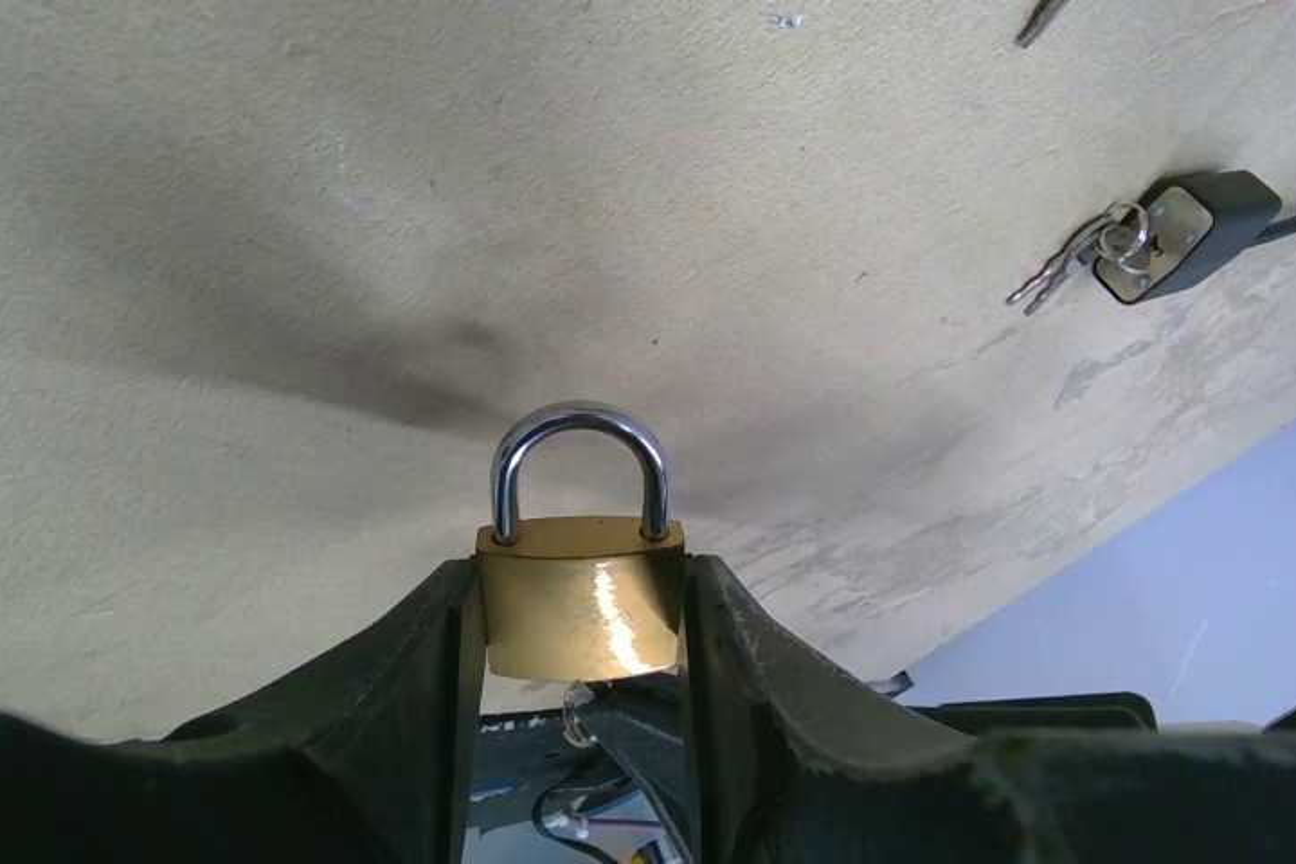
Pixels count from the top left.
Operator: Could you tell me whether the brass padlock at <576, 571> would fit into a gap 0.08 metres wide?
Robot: yes
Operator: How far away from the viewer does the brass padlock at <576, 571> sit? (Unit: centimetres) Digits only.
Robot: 13.6
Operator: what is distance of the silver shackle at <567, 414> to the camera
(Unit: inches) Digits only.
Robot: 4.9
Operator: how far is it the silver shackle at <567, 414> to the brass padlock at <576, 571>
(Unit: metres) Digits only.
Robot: 0.029
